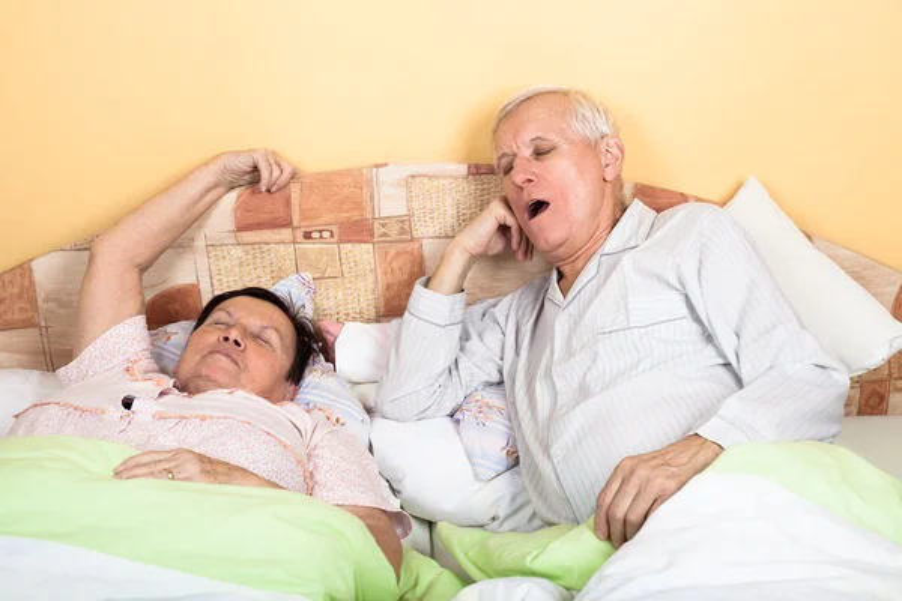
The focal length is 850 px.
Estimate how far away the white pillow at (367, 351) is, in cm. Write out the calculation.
Endpoints: (334, 347), (392, 347)
Physical span: about 12.9 cm
Apparent span = 392 - 334 = 58 px
Depth = focal length * physical span / apparent span = 850 * 12.9 / 58 = 189.1 cm
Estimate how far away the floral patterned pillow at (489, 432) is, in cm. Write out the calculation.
Endpoints: (473, 391), (504, 472)
Physical span: about 17.5 cm
Apparent span = sqrt((504 - 473)^2 + (472 - 391)^2) = 87 px
Depth = focal length * physical span / apparent span = 850 * 17.5 / 87 = 171.0 cm
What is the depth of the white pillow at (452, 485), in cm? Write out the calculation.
Endpoints: (373, 420), (543, 524)
Physical span: about 39.1 cm
Apparent span = sqrt((543 - 373)^2 + (524 - 420)^2) = 199 px
Depth = focal length * physical span / apparent span = 850 * 39.1 / 199 = 167.0 cm
